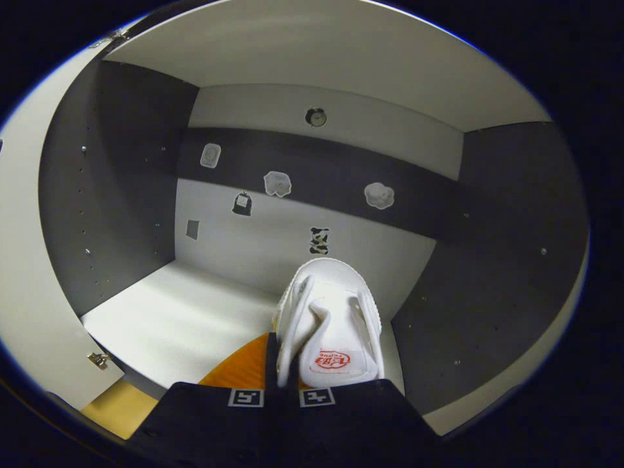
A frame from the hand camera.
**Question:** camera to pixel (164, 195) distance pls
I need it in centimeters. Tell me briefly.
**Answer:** Pixel (164, 195) appears at a camera distance of 30.9 centimeters.

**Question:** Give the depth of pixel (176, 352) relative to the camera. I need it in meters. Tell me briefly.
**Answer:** Measured from the camera, pixel (176, 352) is 0.184 meters away.

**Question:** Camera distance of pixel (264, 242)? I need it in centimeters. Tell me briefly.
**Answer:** Pixel (264, 242) sits 35.5 centimeters from the camera.

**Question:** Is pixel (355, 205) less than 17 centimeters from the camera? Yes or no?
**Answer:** No

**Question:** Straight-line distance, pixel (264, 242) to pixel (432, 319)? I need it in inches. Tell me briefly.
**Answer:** The actual distance between pixel (264, 242) and pixel (432, 319) is close to 12.3 inches.

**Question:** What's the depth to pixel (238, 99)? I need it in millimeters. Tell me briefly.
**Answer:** In this image, the depth of pixel (238, 99) is roughly 278 millimeters.

